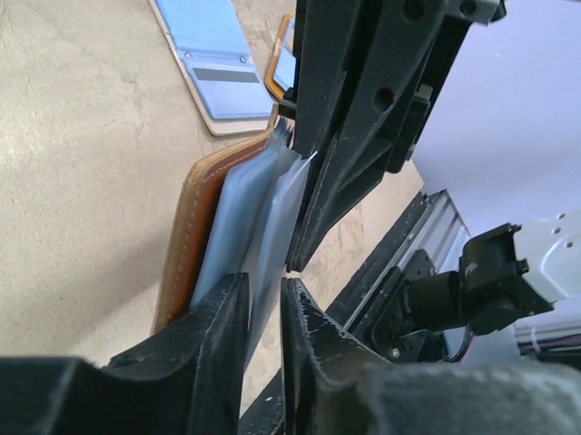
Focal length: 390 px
Input: Is the point at x=132, y=304 farther from the camera than the point at x=557, y=80, or is it the other way around?
a) the point at x=132, y=304
b) the point at x=557, y=80
Output: b
Input: For the log: distance between the point at x=132, y=304 and the point at x=374, y=323?
a) 139 millimetres
b) 75 millimetres
c) 256 millimetres
Output: c
Input: whether the point at x=374, y=323 is farther from the viewer than the point at x=526, y=19
a) No
b) Yes
Output: a
Input: The point at x=526, y=19 to the point at x=562, y=256, how far?
a) 255 millimetres
b) 168 millimetres
c) 387 millimetres
Output: c
Input: Say the depth of the point at x=382, y=40.
a) 81 millimetres
b) 149 millimetres
c) 24 millimetres
d) 44 millimetres
Output: b
Input: If I'm looking through this camera, how far away is the point at x=562, y=256?
a) 191 millimetres
b) 570 millimetres
c) 330 millimetres
d) 110 millimetres
Output: c
Input: How much is the distance from the point at x=545, y=273 to the point at x=382, y=40?
a) 287 millimetres
b) 449 millimetres
c) 703 millimetres
Output: a
